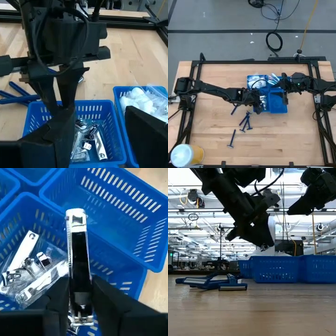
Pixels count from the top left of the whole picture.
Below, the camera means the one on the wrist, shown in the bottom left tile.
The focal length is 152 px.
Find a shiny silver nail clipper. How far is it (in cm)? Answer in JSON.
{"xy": [76, 248], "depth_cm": 9.8}
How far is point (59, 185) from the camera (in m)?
0.183
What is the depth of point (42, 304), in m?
0.064
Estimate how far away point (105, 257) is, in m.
0.173
